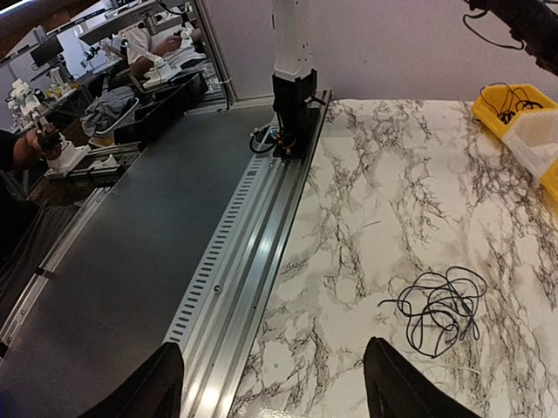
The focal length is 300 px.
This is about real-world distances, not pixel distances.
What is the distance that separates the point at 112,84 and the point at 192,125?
9.789 ft

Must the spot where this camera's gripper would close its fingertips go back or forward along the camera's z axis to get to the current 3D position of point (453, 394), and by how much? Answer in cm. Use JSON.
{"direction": "forward", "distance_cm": 14.0}

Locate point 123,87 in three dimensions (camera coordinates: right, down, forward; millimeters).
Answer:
(-812, -653, 1421)

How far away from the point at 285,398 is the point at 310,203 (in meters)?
0.301

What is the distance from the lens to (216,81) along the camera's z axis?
1.061m

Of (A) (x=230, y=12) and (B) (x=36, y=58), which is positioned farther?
(B) (x=36, y=58)

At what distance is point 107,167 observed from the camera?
0.751m

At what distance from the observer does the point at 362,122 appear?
0.628 m

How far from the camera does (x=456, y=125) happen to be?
0.545m

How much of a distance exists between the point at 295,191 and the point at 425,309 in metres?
0.294

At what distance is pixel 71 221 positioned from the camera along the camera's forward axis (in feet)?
2.140

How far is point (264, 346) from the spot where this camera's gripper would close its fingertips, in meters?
0.267

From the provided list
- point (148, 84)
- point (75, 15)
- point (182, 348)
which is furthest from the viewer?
point (75, 15)

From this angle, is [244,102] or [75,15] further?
[75,15]

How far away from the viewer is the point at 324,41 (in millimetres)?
682

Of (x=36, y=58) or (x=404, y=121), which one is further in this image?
(x=36, y=58)

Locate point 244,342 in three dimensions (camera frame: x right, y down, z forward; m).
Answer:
(-0.034, 0.167, 0.344)

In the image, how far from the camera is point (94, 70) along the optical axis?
297.7 centimetres

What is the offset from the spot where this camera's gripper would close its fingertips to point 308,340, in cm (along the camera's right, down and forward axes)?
(4.1, 10.4, 23.4)

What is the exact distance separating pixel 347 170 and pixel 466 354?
36.2 cm

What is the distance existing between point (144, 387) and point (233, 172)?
21.86 inches

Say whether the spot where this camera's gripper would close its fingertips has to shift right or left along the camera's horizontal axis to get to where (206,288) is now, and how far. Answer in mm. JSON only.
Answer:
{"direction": "left", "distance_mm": 96}

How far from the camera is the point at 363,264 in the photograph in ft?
1.256

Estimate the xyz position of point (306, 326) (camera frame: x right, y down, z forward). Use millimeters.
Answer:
(41, 143, 341)

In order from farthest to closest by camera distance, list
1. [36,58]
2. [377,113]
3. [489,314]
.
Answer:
[36,58]
[377,113]
[489,314]

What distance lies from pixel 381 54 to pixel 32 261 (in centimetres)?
102.4

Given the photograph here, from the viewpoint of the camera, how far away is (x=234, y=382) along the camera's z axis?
309mm
